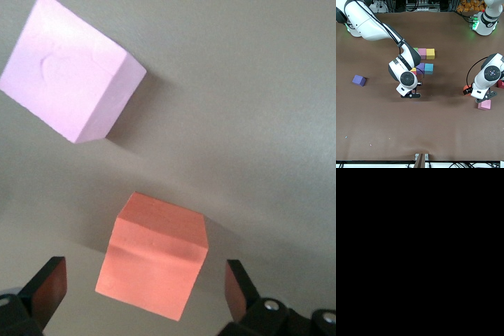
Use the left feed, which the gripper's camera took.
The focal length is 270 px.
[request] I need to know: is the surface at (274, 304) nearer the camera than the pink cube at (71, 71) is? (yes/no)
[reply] Yes
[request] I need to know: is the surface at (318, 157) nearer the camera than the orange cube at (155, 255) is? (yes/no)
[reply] No
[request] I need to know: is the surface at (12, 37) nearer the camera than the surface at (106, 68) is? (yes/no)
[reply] No
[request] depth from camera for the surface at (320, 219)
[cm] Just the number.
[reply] 22
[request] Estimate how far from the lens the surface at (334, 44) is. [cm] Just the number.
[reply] 20
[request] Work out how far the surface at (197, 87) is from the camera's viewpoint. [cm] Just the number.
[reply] 21
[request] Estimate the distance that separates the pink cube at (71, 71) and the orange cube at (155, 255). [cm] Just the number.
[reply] 12
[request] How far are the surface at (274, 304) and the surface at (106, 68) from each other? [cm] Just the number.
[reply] 14
